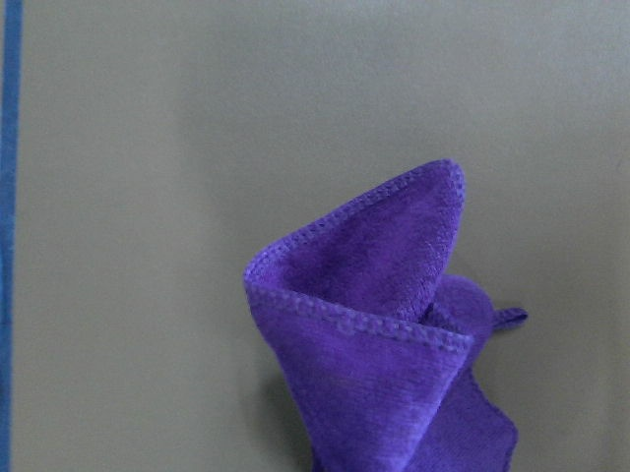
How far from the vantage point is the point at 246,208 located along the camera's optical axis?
0.770ft

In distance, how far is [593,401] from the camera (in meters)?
0.23

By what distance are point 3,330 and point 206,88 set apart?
0.17m

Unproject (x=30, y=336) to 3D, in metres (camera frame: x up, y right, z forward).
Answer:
(-0.054, -0.150, 0.237)

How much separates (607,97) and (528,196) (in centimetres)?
6.4

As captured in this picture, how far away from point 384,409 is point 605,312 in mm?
149

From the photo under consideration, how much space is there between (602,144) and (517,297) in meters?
0.09

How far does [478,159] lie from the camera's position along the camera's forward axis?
0.761 feet

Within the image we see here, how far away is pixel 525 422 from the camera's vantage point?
0.23 meters

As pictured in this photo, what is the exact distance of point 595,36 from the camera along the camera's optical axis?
0.755 feet

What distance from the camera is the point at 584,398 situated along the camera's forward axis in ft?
0.76

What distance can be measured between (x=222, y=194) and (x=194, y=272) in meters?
0.04

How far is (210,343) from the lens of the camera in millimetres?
235

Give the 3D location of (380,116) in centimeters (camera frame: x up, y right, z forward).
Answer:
(6.1, 3.3, 23.3)

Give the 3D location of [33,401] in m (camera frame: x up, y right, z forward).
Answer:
(-0.088, -0.148, 0.238)

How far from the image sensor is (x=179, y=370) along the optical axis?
0.772ft

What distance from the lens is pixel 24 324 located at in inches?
9.34

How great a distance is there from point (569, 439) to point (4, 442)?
0.957 ft
